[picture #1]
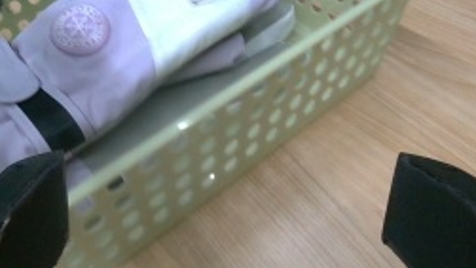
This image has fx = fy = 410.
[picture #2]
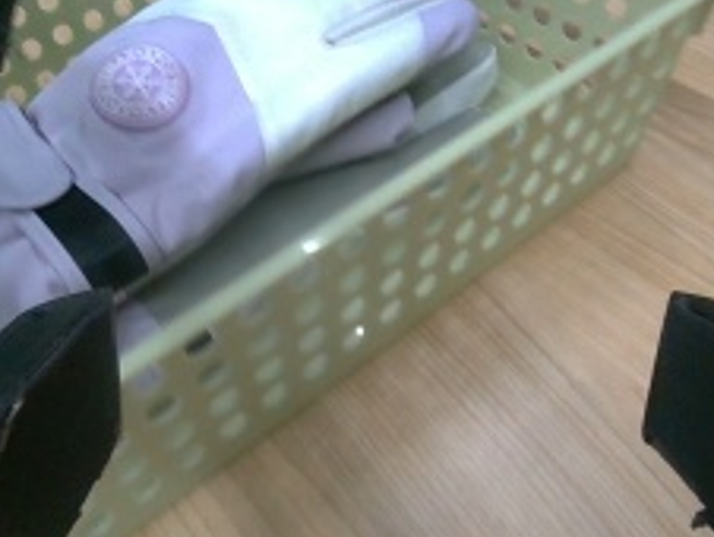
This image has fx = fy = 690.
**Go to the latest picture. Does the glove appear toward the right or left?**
left

